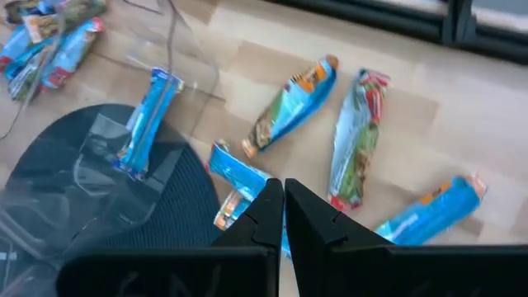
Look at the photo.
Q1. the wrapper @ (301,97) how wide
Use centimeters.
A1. 4.0 cm.

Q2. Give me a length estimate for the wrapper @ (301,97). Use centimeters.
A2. 12.8 cm.

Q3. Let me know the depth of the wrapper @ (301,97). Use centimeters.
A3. 27.3 cm.

